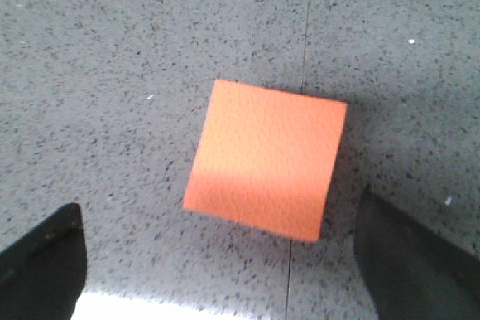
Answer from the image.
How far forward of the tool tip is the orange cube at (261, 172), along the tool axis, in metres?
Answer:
roughly 0.051 m
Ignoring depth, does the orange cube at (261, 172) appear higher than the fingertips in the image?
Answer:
yes
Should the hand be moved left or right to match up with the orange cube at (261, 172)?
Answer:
right
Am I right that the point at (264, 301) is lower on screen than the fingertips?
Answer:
yes
